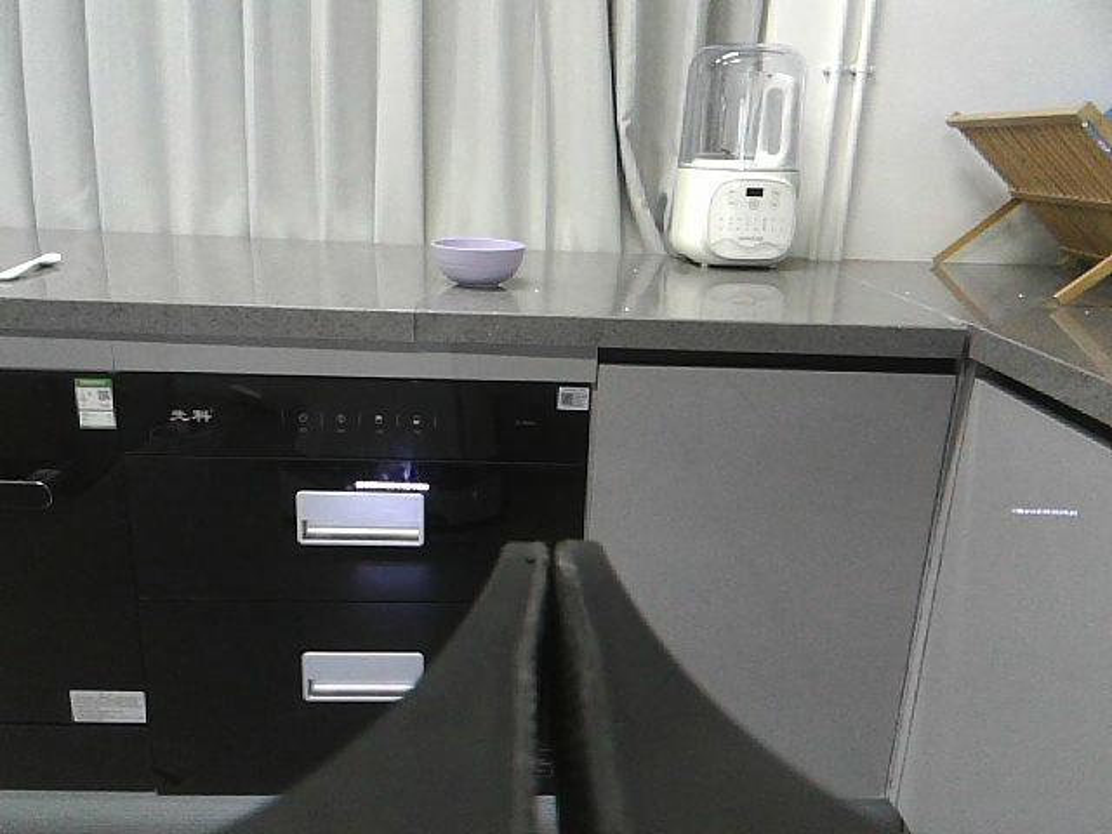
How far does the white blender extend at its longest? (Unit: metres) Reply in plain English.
Estimated 0.36 m.
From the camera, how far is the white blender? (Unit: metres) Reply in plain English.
Roughly 1.44 m from the viewpoint.
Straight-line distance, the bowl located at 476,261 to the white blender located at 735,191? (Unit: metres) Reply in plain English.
0.51 m or so.
